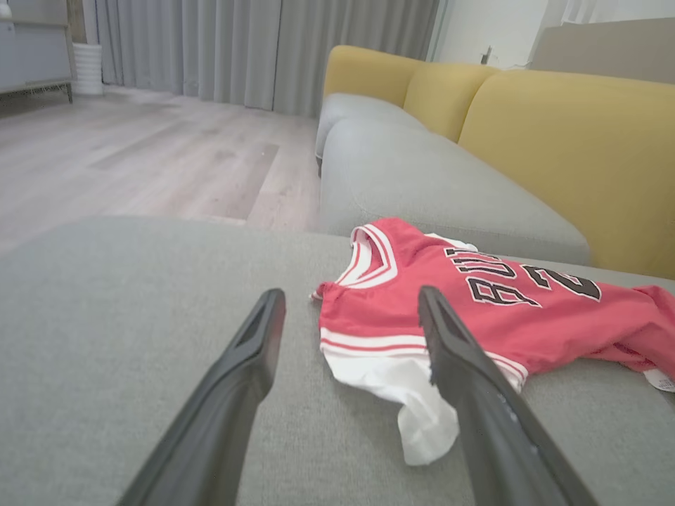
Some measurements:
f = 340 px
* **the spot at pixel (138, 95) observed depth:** 122.8 inches
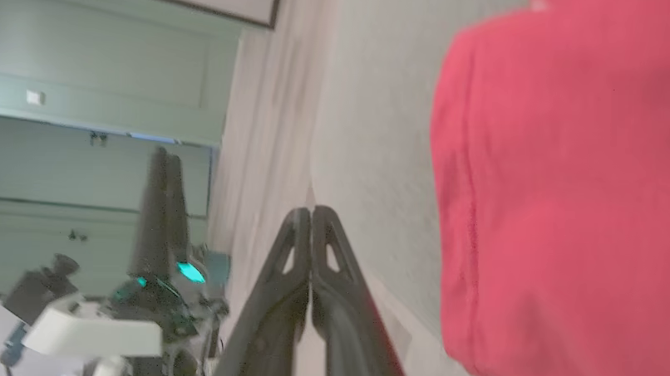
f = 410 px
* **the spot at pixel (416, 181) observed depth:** 10.8 inches
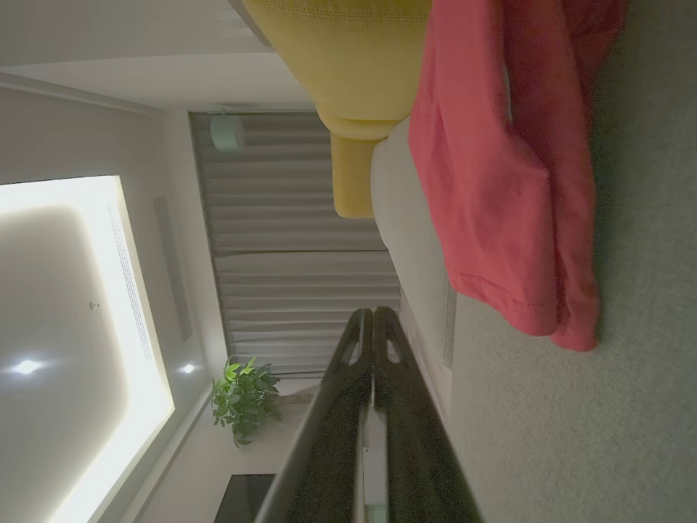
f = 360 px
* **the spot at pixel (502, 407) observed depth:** 10.6 inches
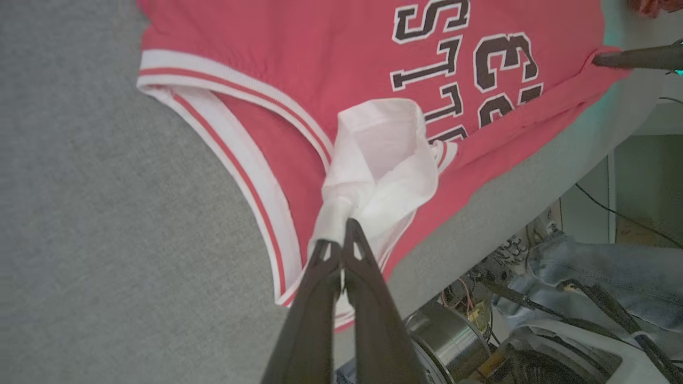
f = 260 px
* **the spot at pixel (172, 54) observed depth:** 5.0 inches
